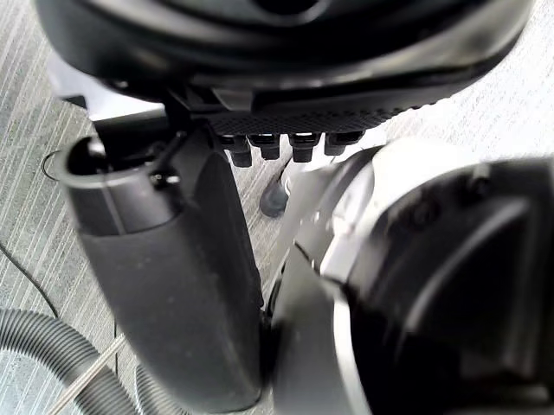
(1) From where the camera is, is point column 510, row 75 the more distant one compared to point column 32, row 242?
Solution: no
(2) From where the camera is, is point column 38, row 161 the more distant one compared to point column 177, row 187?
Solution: yes
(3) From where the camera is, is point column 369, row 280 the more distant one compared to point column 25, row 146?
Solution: no
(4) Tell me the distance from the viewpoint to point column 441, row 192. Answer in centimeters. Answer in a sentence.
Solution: The depth of point column 441, row 192 is 7.7 centimeters.
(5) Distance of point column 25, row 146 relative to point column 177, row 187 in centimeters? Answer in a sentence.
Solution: Taking depth into account, point column 177, row 187 and point column 25, row 146 are 85.3 centimeters apart.
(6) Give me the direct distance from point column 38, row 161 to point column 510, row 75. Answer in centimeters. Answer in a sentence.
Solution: Point column 38, row 161 and point column 510, row 75 are 108.3 centimeters apart.
